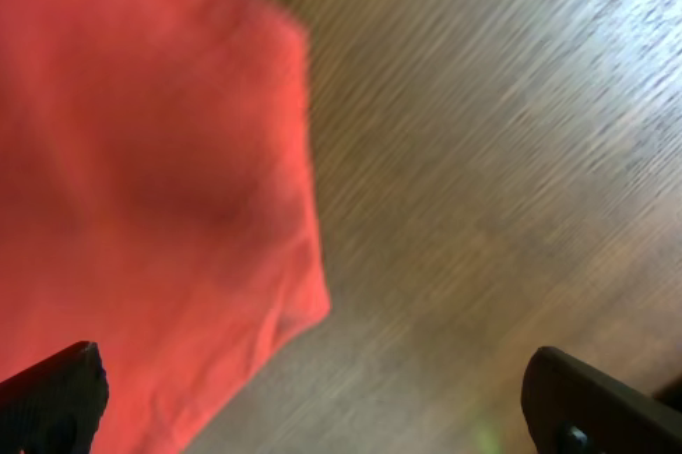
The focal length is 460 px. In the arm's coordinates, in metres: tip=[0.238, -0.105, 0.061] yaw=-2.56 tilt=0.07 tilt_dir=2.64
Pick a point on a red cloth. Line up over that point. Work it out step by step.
Red cloth: pixel (92, 215)
Going straight down, the gripper lands at: (308, 203)
Error right in the picture ≈ -0.075 m
Error up in the picture ≈ -0.005 m
Picture right, in the arm's axes = (cos(yaw), sin(yaw)) = (cos(-2.56), sin(-2.56)) = (-0.836, -0.549)
Picture up, in the arm's axes = (-sin(yaw), cos(yaw)) = (0.549, -0.836)
Move = error right × picture right + error up × picture up = -0.075 × (-0.836, -0.549) + (-0.005) × (0.549, -0.836) = (0.060, 0.045) m
New position = tip + move = (0.238, -0.105) + (0.060, 0.045) = (0.298, -0.060) m
Length of the move = √(0.060² + 0.045²) = 0.075 m
Lined up before the move (within 0.02 m)? 0.075 ≥ 0.02, so no
